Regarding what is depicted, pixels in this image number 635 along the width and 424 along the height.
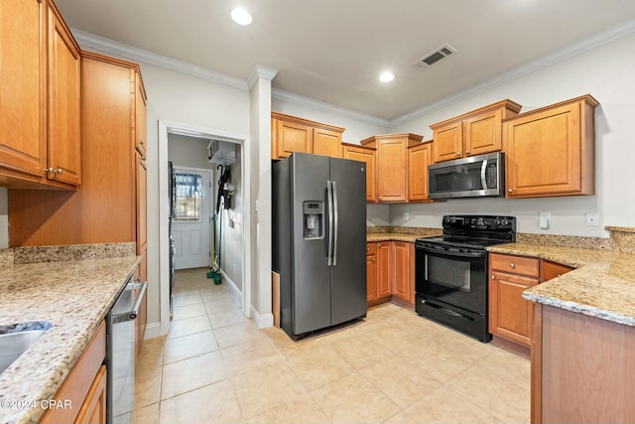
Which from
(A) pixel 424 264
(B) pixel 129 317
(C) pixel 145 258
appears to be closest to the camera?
(B) pixel 129 317

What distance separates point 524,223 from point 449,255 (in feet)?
2.80

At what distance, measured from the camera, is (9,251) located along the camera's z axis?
1670mm

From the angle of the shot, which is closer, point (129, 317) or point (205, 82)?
point (129, 317)

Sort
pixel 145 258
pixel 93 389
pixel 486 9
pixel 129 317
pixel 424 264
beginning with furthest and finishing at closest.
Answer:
pixel 424 264, pixel 145 258, pixel 486 9, pixel 129 317, pixel 93 389

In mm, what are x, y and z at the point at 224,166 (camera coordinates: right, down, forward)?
(-1722, -847, 4902)

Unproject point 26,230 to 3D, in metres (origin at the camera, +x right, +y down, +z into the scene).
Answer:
(-1.92, 0.12, 1.74)

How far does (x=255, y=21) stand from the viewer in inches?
82.6

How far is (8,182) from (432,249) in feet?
10.8

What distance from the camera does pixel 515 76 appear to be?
2.82 meters

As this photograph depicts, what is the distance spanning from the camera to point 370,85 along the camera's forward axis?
3.16 metres

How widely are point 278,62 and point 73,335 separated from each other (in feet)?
8.75

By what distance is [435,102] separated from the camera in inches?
143

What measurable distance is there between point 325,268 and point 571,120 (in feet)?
8.11

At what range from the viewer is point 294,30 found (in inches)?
86.7

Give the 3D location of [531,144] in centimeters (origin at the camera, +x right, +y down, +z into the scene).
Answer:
(196, -62, 242)

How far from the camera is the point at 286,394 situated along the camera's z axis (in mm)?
1782

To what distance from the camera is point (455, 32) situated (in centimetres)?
222

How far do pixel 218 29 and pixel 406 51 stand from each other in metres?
1.68

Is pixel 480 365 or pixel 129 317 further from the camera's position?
pixel 480 365

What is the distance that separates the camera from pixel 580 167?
2168mm

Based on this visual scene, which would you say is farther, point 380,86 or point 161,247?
point 380,86

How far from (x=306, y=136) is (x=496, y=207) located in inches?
90.8
